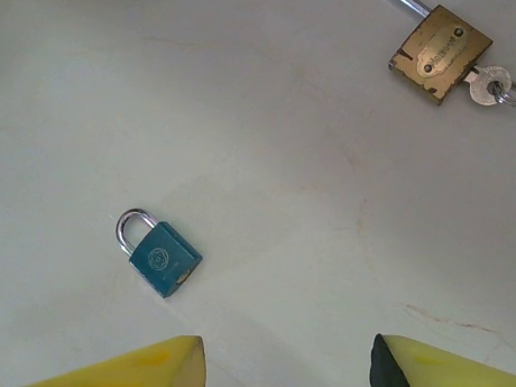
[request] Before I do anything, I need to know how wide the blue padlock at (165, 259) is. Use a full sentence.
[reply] Measured across, the blue padlock at (165, 259) comes to 2.4 centimetres.
